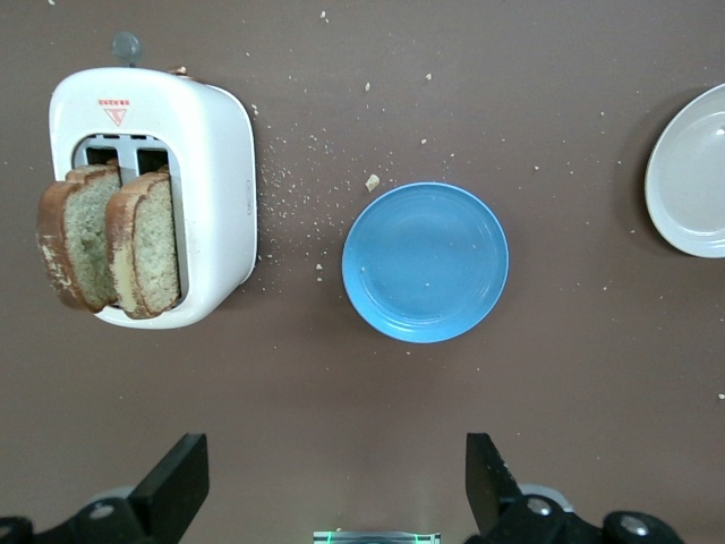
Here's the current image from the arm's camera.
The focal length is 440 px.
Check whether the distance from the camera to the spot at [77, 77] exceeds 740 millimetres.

No

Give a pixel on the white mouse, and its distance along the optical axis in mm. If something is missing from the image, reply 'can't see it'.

can't see it

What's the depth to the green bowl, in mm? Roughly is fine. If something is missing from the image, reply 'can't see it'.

can't see it

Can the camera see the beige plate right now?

Yes

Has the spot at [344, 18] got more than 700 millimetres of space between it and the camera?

No

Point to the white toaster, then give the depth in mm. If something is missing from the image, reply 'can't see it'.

[216, 204], 383 millimetres

